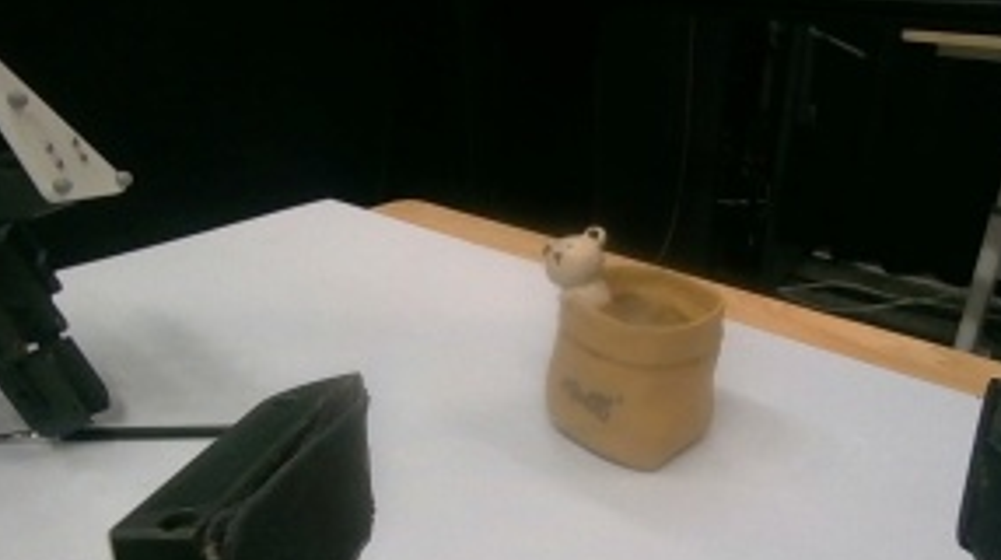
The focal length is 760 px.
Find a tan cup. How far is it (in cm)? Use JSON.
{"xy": [631, 376], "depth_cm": 33.9}
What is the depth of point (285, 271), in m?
0.573
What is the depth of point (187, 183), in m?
1.186
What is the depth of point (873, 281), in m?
2.206
